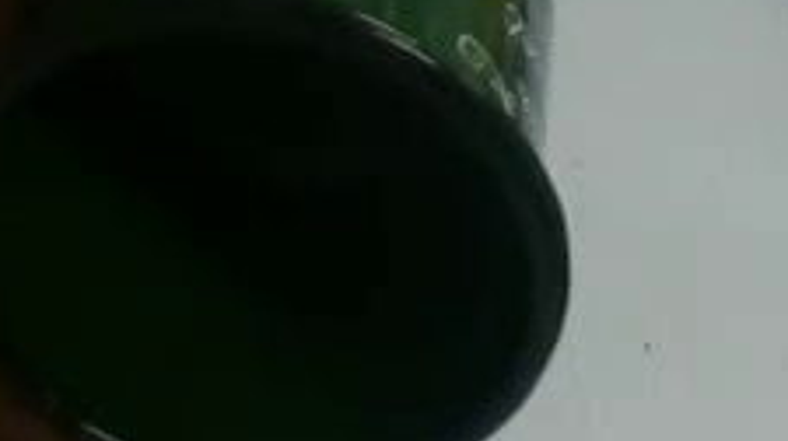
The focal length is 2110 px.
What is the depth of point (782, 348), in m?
0.446
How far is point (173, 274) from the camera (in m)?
0.337
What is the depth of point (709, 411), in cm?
43.0
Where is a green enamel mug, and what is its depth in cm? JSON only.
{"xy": [260, 246], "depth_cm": 34.3}
